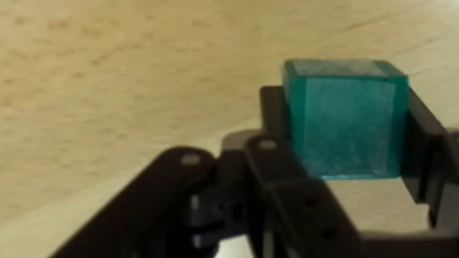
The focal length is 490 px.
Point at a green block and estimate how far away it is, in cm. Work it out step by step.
Pixel: (347, 128)
Opposite edges: (346, 60), (346, 179)
Size in pixels = 179 - 60 = 119 px
Physical size ~ 3.6 cm
Distance = focal length * physical size / size in pixels = 490 * 3.6 / 119 = 14.8 cm
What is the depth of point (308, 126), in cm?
14.1
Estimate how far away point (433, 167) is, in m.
0.134
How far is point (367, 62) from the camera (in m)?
0.156
